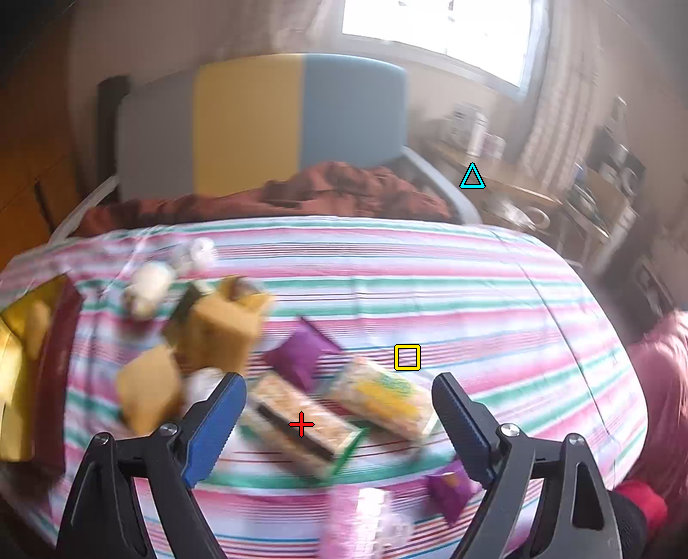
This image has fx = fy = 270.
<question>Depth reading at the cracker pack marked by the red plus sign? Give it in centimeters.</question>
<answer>About 19.0 cm.</answer>
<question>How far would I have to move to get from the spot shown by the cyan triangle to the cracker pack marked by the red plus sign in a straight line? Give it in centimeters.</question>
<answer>About 88.6 cm.</answer>
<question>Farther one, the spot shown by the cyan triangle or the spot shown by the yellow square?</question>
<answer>The spot shown by the cyan triangle.</answer>
